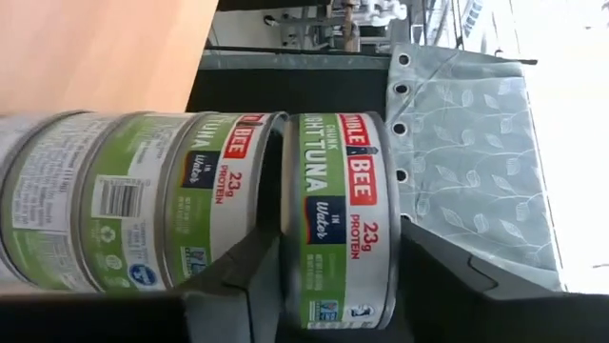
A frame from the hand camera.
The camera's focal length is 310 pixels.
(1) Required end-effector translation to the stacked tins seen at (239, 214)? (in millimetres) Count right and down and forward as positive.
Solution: (-31, -11, -13)
